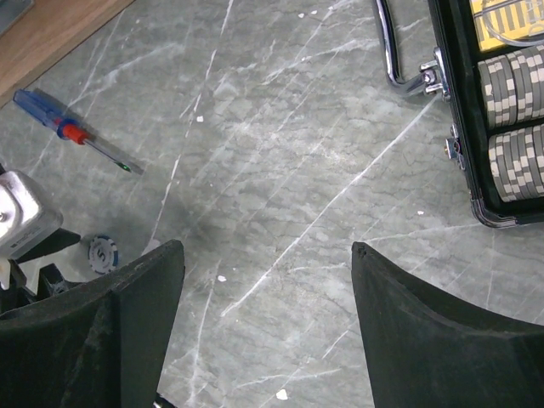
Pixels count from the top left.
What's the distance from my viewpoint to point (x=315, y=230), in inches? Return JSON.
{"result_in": 11.3}
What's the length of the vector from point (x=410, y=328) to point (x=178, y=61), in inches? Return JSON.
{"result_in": 13.0}
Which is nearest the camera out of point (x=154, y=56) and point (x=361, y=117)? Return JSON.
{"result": "point (x=361, y=117)"}
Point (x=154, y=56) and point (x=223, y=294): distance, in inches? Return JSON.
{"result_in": 9.2}
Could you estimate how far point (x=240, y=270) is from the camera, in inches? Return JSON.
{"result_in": 12.4}
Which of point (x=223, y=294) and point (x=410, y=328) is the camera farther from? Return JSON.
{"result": "point (x=223, y=294)"}
